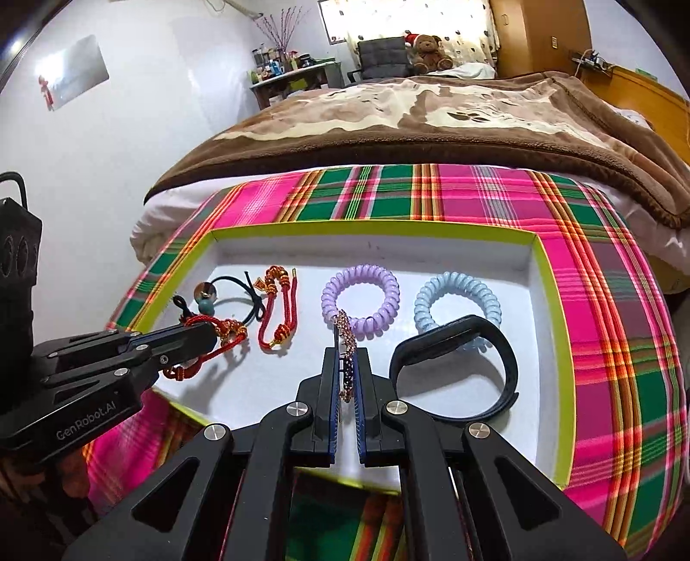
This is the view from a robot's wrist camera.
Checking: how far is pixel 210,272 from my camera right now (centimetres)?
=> 23.6
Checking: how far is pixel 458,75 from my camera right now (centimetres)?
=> 138.5
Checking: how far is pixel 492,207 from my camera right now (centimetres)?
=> 21.0
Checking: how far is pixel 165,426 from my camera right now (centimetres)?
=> 13.9
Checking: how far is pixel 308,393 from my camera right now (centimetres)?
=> 8.7
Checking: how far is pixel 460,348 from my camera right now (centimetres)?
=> 13.4
